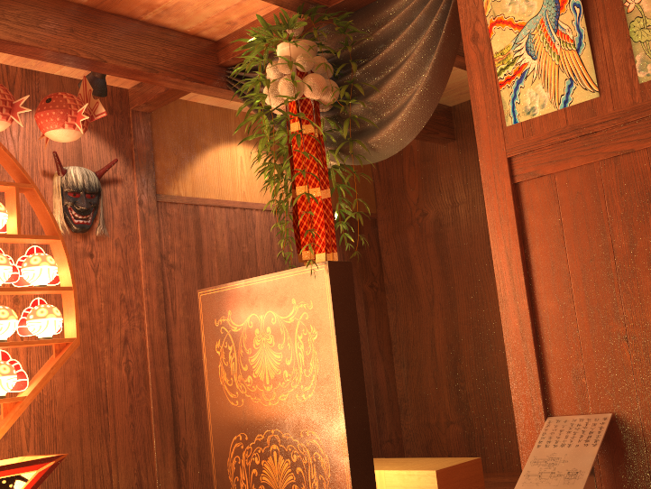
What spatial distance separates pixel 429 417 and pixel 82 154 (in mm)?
2904

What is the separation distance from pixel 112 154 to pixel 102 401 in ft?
4.40

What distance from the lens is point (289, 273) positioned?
338 centimetres

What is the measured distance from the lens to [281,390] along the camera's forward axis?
11.1 feet

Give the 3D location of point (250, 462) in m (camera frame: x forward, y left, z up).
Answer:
(3.48, 0.31, -0.93)

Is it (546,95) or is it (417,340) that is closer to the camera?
(546,95)

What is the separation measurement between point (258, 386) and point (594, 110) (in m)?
1.81

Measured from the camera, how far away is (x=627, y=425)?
8.36 ft

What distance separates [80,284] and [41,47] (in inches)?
52.1

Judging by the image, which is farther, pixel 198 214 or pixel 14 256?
pixel 198 214

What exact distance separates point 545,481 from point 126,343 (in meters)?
2.64

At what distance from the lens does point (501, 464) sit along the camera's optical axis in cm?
520

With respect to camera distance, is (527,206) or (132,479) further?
(132,479)

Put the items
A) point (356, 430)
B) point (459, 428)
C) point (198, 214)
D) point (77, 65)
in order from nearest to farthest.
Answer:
point (356, 430) < point (77, 65) < point (198, 214) < point (459, 428)

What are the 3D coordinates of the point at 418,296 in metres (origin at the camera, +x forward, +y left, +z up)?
(5.74, -0.68, -0.38)

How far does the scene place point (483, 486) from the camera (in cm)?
362

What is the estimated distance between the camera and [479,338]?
17.6ft

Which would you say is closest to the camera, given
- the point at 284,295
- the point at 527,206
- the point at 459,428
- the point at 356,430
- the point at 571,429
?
the point at 571,429

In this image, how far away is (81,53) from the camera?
362cm

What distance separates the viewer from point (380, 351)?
582 cm

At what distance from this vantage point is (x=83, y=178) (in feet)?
14.2

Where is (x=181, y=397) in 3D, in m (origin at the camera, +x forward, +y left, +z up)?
(4.61, 0.79, -0.85)

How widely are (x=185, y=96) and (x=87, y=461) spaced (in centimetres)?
214
